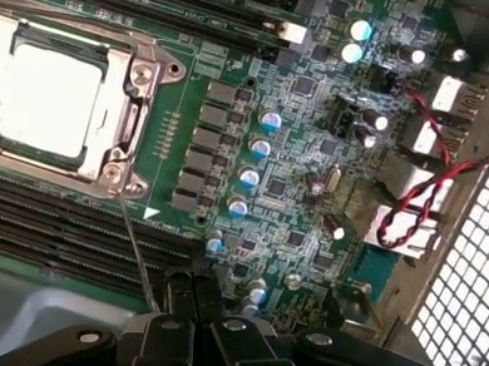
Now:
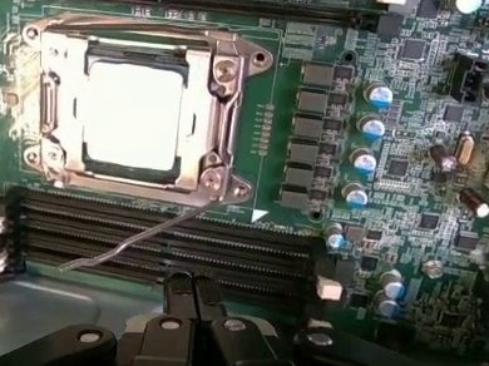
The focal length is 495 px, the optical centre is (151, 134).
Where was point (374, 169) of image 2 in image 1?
[256, 185]
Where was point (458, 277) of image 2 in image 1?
[312, 292]
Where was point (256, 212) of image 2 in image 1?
[148, 210]
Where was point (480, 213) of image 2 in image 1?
[336, 236]
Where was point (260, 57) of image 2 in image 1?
[174, 67]
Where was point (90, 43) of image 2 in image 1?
[21, 25]
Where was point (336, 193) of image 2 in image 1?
[222, 202]
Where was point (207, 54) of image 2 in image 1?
[127, 56]
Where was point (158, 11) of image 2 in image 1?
[90, 8]
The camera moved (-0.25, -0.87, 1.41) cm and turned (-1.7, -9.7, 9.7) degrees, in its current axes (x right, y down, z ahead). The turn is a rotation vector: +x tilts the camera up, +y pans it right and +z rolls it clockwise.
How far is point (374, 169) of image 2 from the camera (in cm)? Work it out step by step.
Match in image 1: (256, 185)
Lens distortion: small
With the camera's turn undone = (256, 185) rotated by (1.7, 9.7, -9.7) degrees = (353, 146)
Shift in y = 146 - 169 = -23 px
Pixels from centre = 146 - 134 = 12 px
Depth = (focal length * move down - pixels from centre * move ahead) / shift = (495 * (-0.87) - 12 * 1.41) / (-23) = (-430.65 - 16.92) / (-23) = -447.57 / (-23) = 19.5 cm
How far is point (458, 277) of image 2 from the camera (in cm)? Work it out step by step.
Match in image 1: (312, 292)
Lens distortion: small
With the camera's turn undone = (312, 292) rotated by (1.7, 9.7, -9.7) degrees = (435, 249)
Shift in y = 249 - 277 = -28 px
Pixels from centre = 249 - 134 = 115 px
Depth = (focal length * move down - pixels from centre * move ahead) / shift = (495 * (-0.87) - 115 * 1.41) / (-28) = (-430.65 - 162.15) / (-28) = -592.8 / (-28) = 21.2 cm
